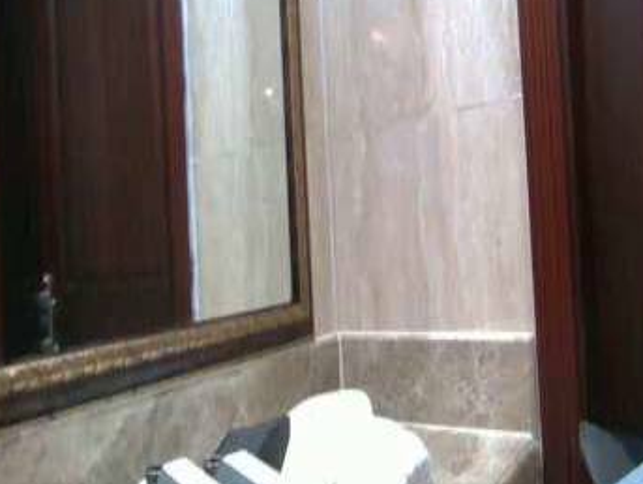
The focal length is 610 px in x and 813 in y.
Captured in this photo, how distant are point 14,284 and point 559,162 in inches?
56.06

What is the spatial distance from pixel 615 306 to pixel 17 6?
1.64 meters

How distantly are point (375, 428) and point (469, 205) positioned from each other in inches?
14.42

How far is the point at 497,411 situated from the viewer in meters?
0.96

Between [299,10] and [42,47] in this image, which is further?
[42,47]

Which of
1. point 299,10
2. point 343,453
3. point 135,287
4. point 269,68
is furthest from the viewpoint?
point 135,287

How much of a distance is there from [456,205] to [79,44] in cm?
113.2

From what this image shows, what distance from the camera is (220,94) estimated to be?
1.30m

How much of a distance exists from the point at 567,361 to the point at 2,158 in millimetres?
1483

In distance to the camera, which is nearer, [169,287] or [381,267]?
[381,267]

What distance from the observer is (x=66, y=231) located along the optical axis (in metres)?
1.71

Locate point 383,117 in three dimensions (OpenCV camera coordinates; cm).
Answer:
(11.3, -17.0, 109.0)

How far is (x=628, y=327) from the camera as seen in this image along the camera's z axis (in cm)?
94.4

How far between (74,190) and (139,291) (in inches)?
12.64

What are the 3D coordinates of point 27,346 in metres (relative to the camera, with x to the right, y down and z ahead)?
(-0.760, 0.203, 1.708)

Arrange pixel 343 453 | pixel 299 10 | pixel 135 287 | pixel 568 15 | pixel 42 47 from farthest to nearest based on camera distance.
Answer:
pixel 42 47, pixel 135 287, pixel 299 10, pixel 568 15, pixel 343 453

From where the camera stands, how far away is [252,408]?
0.93 meters

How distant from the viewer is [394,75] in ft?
3.54

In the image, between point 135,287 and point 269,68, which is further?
point 135,287

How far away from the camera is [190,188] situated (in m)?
1.34

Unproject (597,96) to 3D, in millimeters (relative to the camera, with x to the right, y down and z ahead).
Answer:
(460, -183, 963)

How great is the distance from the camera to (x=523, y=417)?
934 mm

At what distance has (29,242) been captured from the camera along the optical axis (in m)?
1.74
